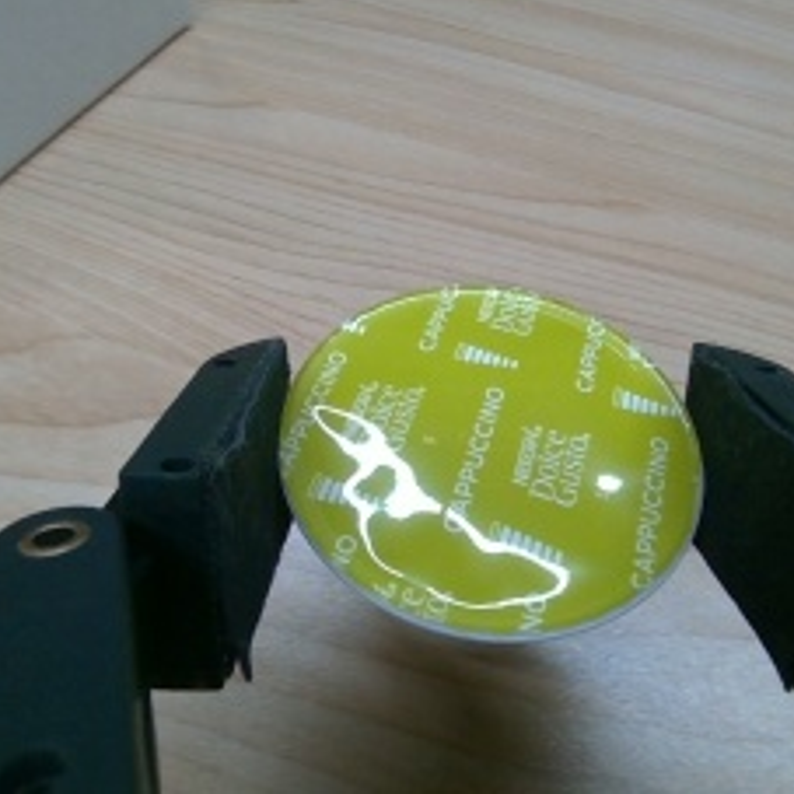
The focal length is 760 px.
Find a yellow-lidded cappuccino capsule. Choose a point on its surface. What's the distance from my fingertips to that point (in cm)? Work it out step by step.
Where the fingertips would meet: at (485, 418), depth ≈ 11.2 cm
Yellow-lidded cappuccino capsule: at (491, 452), depth ≈ 8.9 cm
Ahead = object depth - fingertip depth = 8.9 - 11.2 = -2.3 cm
Right of the fingertips ≈ -0.1 cm
Down from the fingertips ≈ 0.3 cm
Total distance = √(ahead² + right² + down²) = √((-2.3)² + (-0.1)² + 0.3²) = 2.3 cm
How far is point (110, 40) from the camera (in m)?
0.215
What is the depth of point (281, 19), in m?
0.256
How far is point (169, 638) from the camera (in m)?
0.075
